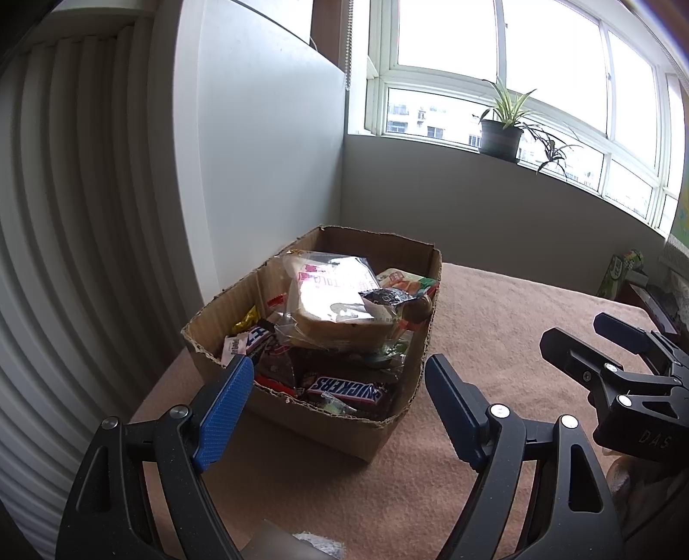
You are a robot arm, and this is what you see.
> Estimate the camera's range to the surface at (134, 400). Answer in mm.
283 mm
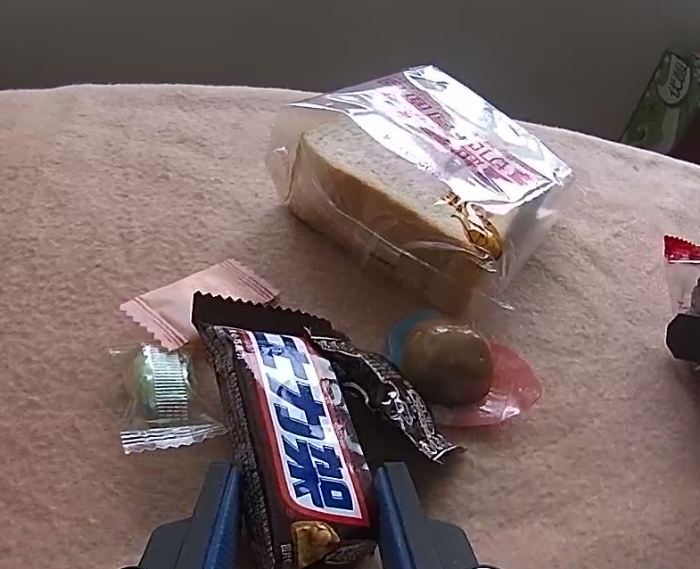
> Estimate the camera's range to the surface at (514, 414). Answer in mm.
158 mm
